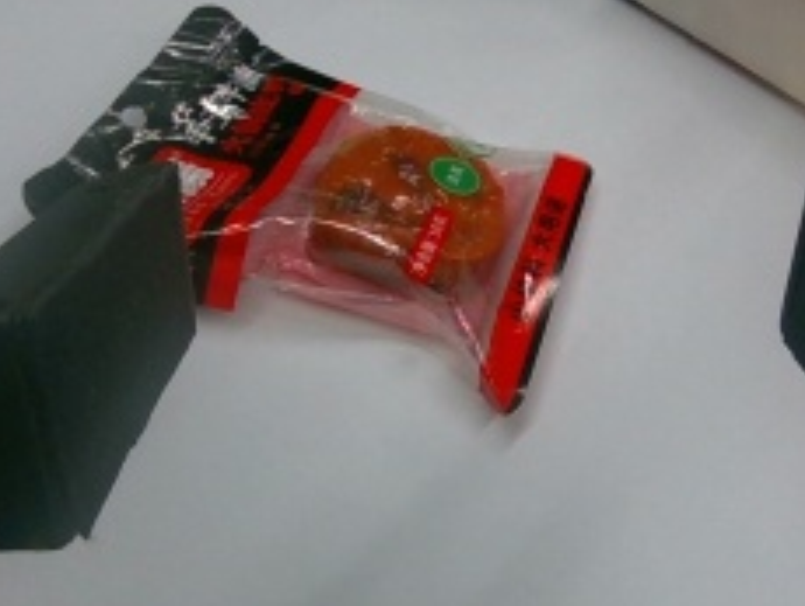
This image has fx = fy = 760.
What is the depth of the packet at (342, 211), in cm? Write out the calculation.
True span ≈ 15.5 cm
Endpoints: (105, 112), (550, 299)
Span in pixels = √((550 − 105)² + (299 − 112)²) = 483 px
Depth = focal length × true span ÷ span in pixels = 760 × 15.5 ÷ 483 = 24.4 cm
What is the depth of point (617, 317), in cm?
24.1
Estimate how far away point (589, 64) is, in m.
0.325
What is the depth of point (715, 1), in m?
0.323
